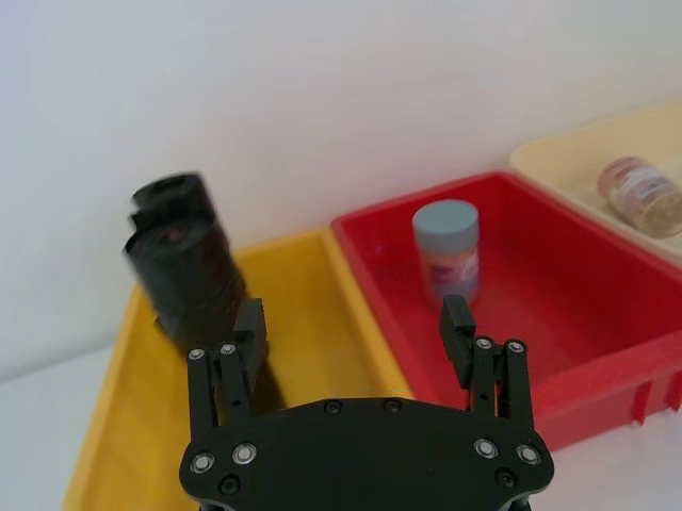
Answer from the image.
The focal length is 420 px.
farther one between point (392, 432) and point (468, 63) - Point (468, 63)
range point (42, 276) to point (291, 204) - 9.1 in
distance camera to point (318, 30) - 13.6 in
